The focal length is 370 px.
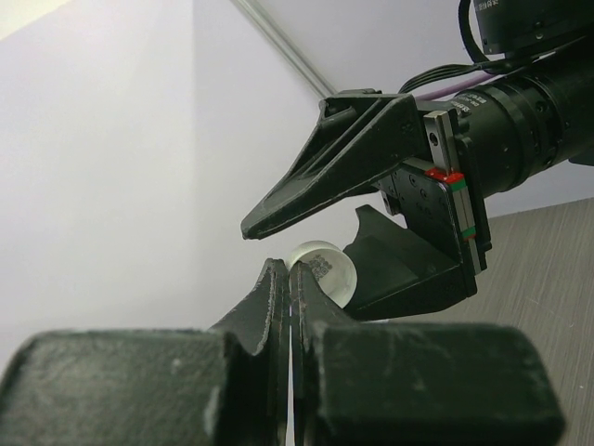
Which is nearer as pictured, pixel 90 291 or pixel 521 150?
pixel 521 150

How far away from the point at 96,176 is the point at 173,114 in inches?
7.39

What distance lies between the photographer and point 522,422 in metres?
0.031

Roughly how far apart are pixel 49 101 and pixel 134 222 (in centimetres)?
24.5

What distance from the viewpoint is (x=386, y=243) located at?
0.625 feet

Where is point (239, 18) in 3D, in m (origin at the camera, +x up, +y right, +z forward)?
(0.465, -0.131, 0.813)

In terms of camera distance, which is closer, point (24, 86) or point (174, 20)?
point (24, 86)

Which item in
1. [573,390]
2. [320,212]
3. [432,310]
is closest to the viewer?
[432,310]

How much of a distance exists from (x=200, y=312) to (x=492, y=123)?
0.629 m

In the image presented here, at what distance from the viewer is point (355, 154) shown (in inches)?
5.43

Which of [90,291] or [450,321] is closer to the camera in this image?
[90,291]

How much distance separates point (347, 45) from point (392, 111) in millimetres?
720

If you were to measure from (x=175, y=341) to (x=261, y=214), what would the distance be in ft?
0.352

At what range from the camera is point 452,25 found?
62.0 cm

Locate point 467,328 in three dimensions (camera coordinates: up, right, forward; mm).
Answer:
(-10, 16, 35)

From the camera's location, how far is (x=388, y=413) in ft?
0.101

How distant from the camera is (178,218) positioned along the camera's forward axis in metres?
0.698

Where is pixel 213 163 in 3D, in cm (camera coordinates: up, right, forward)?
(12.5, -17.2, 74.5)

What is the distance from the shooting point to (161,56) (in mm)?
717

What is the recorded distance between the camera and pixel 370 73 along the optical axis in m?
0.784

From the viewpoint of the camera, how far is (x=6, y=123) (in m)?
0.580

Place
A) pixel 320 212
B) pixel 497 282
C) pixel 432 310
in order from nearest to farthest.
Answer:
1. pixel 432 310
2. pixel 497 282
3. pixel 320 212

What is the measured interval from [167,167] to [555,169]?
0.746 m
